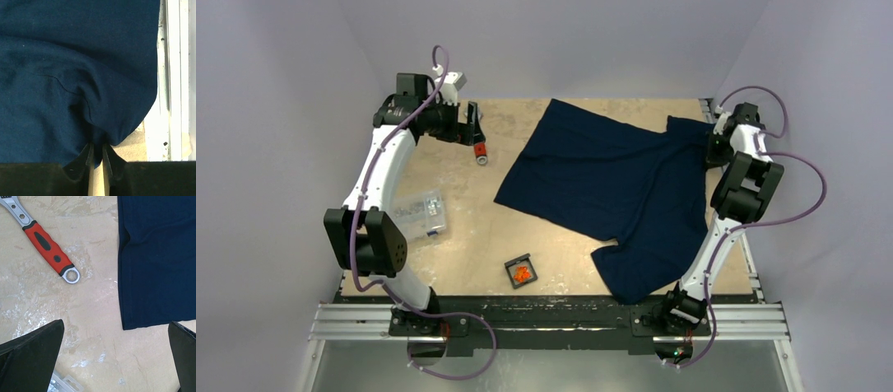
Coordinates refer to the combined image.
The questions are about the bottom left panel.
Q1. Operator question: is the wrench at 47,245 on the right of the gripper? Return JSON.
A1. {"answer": false}

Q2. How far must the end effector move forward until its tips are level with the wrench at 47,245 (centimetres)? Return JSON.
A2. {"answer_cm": 20.2}

